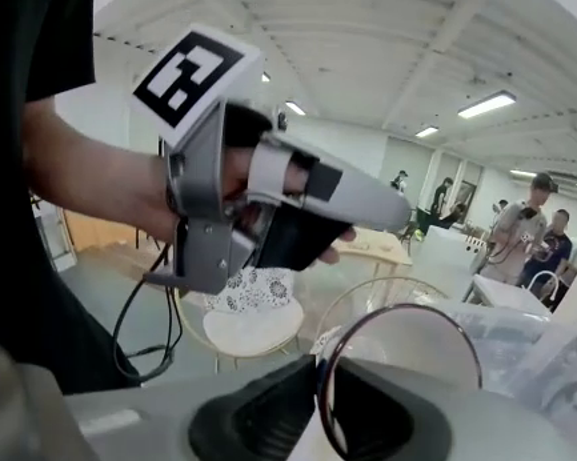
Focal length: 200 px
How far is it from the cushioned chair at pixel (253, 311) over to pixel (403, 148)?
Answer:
approximately 5.87 meters
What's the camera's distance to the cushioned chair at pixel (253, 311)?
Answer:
approximately 0.78 meters
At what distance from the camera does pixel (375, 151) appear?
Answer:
approximately 5.10 meters
